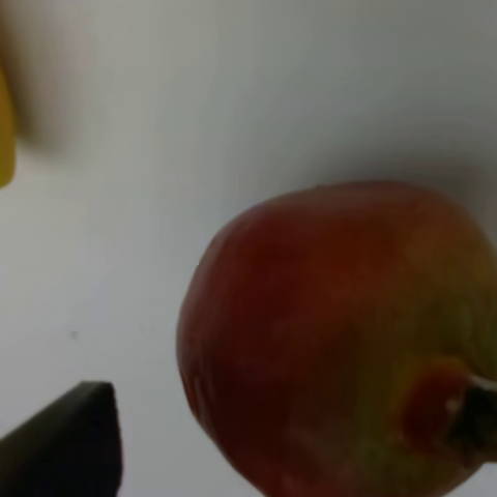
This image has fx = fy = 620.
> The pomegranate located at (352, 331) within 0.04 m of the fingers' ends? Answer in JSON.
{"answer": true}
